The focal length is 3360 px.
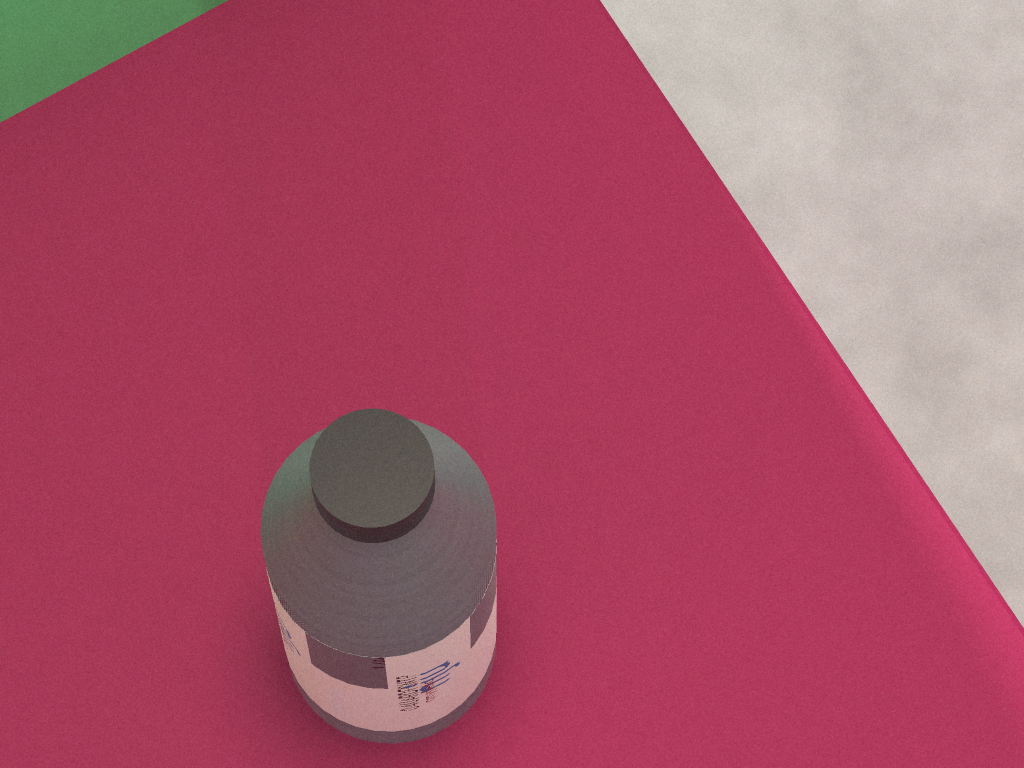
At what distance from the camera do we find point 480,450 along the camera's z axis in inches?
38.40

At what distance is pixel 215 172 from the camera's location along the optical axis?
1.004 m

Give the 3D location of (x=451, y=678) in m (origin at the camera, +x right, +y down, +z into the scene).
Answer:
(-0.016, 0.079, 0.900)

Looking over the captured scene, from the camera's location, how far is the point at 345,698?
0.905 meters

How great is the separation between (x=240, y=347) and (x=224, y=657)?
94mm

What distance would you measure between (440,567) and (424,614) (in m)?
0.014

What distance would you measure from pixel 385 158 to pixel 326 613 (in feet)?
0.687

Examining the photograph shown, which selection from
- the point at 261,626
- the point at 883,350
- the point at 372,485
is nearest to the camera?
the point at 372,485

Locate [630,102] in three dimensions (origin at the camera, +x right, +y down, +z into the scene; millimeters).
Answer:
(36, -85, 1012)

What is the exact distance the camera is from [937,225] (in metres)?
1.651

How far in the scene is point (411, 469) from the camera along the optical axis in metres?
0.804

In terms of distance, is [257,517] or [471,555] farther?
[257,517]

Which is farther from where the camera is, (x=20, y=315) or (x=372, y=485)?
(x=20, y=315)

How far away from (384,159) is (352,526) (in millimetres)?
228

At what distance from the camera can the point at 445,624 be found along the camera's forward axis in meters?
0.846

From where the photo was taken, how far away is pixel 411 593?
0.831 meters

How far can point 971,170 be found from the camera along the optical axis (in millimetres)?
1661

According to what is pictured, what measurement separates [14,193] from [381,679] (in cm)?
21.5

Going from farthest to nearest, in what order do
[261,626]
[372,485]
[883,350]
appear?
1. [883,350]
2. [261,626]
3. [372,485]

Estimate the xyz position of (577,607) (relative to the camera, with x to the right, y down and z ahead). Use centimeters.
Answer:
(1.9, 6.4, 96.0)

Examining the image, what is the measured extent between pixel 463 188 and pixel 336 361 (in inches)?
2.60

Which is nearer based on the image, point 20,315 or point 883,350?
point 20,315

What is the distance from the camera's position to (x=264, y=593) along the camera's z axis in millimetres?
961
